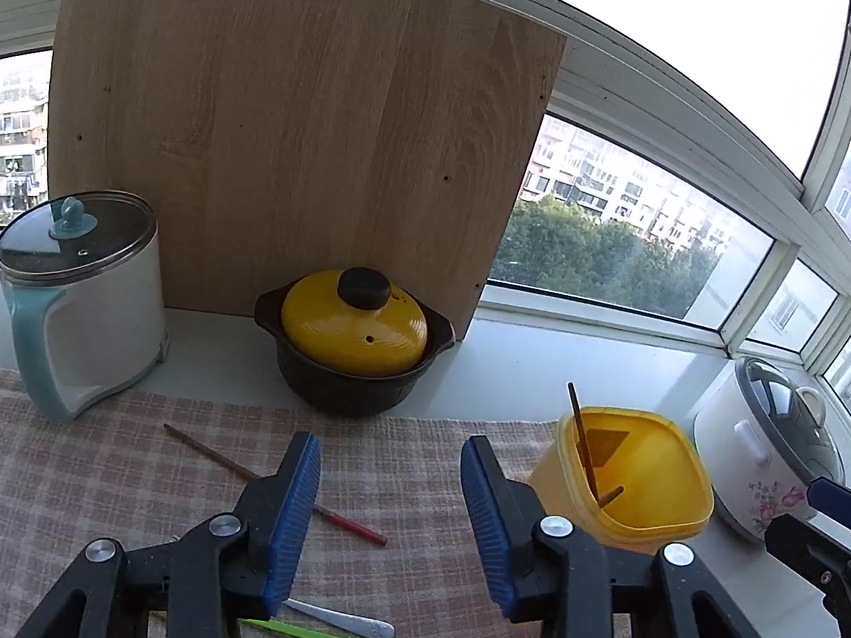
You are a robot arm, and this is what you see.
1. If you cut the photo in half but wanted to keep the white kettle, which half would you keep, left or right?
Left
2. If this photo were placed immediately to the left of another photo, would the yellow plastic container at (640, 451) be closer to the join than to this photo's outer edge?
Yes
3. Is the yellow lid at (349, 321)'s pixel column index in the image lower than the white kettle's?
No
